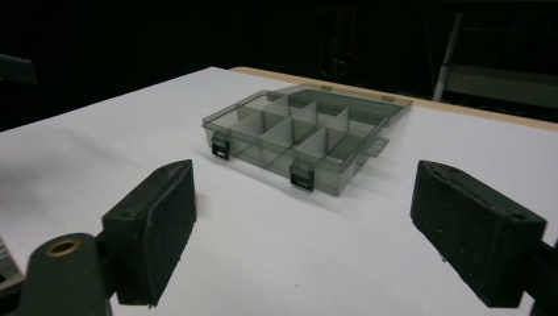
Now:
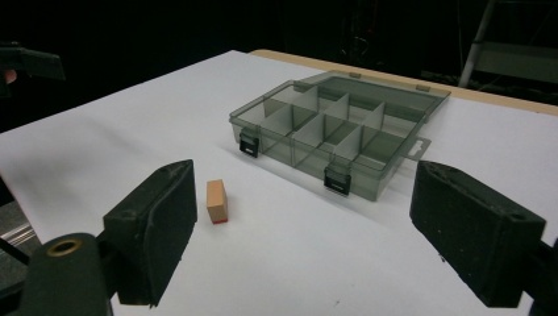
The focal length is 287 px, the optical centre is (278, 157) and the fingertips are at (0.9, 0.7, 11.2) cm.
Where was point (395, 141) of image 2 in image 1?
[357, 141]
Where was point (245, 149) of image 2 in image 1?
[217, 152]
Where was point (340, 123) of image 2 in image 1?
[309, 128]
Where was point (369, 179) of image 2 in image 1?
[330, 174]
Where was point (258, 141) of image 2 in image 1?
[229, 144]
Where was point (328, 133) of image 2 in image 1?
[297, 137]
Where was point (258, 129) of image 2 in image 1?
[229, 132]
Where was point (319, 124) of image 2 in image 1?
[287, 128]
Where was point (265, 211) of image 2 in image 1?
[232, 207]
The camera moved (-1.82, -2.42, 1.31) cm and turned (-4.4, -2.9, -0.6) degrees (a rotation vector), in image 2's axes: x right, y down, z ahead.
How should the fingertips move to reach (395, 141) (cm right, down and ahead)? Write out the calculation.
Same point in image 1: (357, 141)
Lens distortion: small
Without the rotation = (357, 141) rotated by (4.4, 2.9, 0.6) degrees = (374, 119)
Shift in y = 119 − 141 = -22 px
Pixels from centre = 119 − 157 = -38 px
Depth = (focal length × move down − pixels from centre × move ahead) / shift = (287 × (-2.42) − (-38) × 1.31) / (-22) = (-694.54 − (-49.78)) / (-22) = -644.76 / (-22) = 29.3 cm
Right of the camera = (x − centre x) × depth / focal length = (395 − 278) × 29.3 / 287 = 11.9 cm
Down from the camera = (y − centre y) × depth / focal length = (141 − 157) × 29.3 / 287 = -1.6 cm
From the fingertips = (right, down, depth) − fingertips = (11.9, -1.6, 29.3) − (0.9, 0.7, 11.2) = (11.0, -2.3, 18.1) cm
Between the fingers? no
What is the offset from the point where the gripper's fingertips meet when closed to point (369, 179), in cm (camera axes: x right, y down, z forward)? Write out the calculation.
Same point in image 1: (330, 174)
Lens distortion: small
Without the rotation = (330, 174) rotated by (4.4, 2.9, 0.6) degrees = (345, 153)
Shift in y = 153 − 179 = -26 px
Pixels from centre = 153 − 157 = -4 px
Depth = (focal length × move down − pixels from centre × move ahead) / shift = (287 × (-2.42) − (-4) × 1.31) / (-26) = (-694.54 − (-5.24)) / (-26) = -689.3 / (-26) = 26.5 cm
Right of the camera = (x − centre x) × depth / focal length = (369 − 278) × 26.5 / 287 = 8.4 cm
Down from the camera = (y − centre y) × depth / focal length = (179 − 157) × 26.5 / 287 = 2.0 cm
From the fingertips = (right, down, depth) − fingertips = (8.4, 2.0, 26.5) − (0.9, 0.7, 11.2) = (7.5, 1.3, 15.3) cm
Between the fingers? no
